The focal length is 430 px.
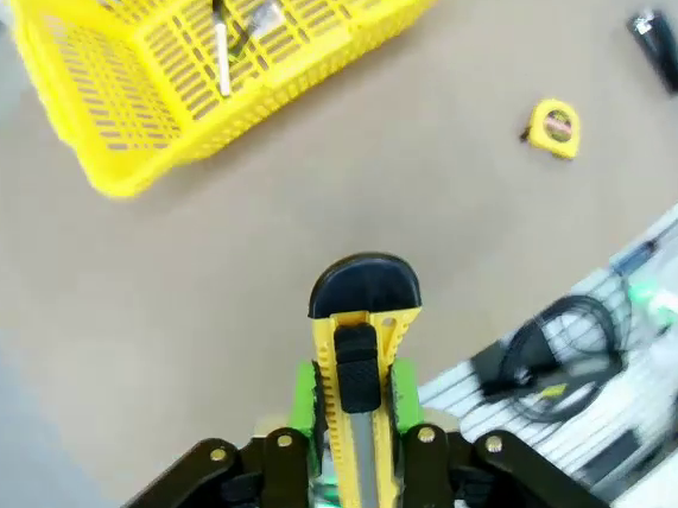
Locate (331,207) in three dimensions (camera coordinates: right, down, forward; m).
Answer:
(-0.008, -0.050, 0.456)

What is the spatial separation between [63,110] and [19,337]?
41.3 centimetres

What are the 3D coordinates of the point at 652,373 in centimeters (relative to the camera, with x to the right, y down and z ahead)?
(58.3, 22.1, 62.7)

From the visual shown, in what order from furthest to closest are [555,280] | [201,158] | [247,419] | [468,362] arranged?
[468,362], [247,419], [555,280], [201,158]

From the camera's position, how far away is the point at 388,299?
0.132 metres

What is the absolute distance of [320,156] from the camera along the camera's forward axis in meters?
0.448

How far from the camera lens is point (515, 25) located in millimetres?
419

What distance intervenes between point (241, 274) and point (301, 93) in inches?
8.23

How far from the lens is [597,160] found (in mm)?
440

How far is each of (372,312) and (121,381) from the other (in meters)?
0.490

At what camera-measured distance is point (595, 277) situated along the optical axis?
60.9 centimetres

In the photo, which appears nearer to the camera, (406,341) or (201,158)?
(201,158)

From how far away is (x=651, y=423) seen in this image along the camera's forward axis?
63.9cm

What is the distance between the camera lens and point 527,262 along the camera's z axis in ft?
1.511

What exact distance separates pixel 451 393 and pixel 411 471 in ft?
1.944

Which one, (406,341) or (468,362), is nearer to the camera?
(406,341)

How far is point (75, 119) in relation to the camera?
0.264m

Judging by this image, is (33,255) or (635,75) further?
(33,255)

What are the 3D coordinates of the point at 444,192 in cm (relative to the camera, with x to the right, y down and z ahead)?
(11.4, -6.6, 45.1)

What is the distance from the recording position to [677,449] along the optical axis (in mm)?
596

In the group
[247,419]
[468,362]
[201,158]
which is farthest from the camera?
[468,362]

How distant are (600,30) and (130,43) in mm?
569

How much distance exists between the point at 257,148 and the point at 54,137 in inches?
10.89
